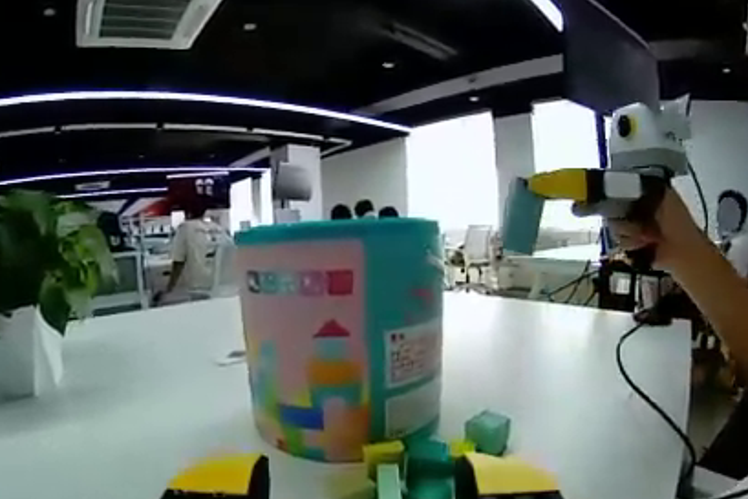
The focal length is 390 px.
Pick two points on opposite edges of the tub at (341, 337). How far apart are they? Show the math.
Actual size ≈ 17.0 cm
Opposite edges: (248, 349), (442, 333)
Apparent size = √((442 − 248)² + (349 − 333)²) = 195 px
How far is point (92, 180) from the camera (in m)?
5.493
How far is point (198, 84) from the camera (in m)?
3.794
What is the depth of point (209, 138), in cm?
574.5
